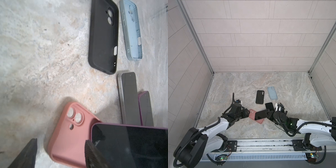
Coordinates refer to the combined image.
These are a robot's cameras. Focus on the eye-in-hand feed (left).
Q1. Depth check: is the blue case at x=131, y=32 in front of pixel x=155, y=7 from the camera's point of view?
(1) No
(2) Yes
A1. 2

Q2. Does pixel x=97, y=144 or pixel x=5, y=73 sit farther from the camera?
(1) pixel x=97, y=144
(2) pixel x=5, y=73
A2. 1

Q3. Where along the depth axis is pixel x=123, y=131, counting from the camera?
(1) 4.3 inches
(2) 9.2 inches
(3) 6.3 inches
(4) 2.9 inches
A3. 3

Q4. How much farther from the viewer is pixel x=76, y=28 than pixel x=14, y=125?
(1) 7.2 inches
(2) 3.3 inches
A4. 2

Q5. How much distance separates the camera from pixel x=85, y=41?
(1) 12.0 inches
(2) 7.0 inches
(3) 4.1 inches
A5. 2

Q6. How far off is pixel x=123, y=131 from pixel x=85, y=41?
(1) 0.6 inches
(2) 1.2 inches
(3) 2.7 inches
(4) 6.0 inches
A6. 4

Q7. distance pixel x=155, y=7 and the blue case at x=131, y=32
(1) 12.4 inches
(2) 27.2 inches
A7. 1

